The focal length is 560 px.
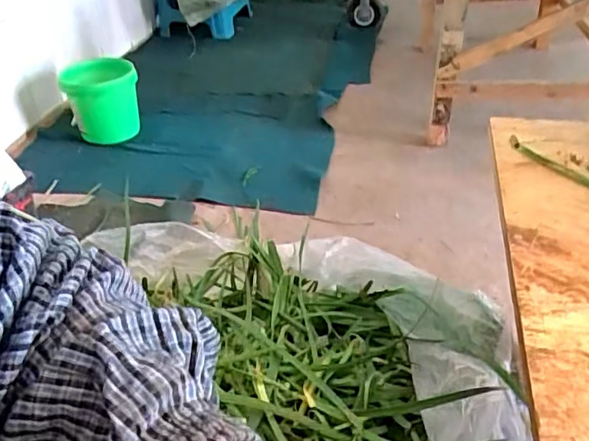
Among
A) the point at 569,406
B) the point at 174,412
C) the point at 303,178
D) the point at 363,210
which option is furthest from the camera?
the point at 303,178

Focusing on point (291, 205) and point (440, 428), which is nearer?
point (440, 428)

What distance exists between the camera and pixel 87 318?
24.9cm

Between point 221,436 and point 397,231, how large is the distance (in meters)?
0.971

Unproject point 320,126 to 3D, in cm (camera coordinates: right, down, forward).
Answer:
(7.0, -24.7, 146.3)

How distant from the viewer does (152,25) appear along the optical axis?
5.638 feet

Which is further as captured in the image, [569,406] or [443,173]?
[443,173]

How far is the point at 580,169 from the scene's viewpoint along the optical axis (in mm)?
448

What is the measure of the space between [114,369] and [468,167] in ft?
3.838

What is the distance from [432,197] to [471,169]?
11.7cm

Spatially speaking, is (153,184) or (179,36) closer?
(153,184)

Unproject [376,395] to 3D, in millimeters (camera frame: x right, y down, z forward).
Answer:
(84, 178, 566)

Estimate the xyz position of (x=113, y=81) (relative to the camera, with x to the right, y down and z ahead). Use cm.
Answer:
(-43.6, -33.6, 134.4)

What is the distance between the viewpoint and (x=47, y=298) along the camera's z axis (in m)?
0.255

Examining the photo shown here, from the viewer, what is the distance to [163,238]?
69.2 cm

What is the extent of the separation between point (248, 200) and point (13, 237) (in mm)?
992

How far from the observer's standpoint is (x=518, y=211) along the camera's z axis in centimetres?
41.0

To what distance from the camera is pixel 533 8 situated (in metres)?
1.653

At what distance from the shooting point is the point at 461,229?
1.165m

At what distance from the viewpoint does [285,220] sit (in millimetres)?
1211

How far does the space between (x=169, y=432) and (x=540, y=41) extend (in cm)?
176.6

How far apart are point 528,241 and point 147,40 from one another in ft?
5.184

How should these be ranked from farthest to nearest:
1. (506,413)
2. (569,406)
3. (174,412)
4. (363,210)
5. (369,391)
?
(363,210), (369,391), (506,413), (569,406), (174,412)
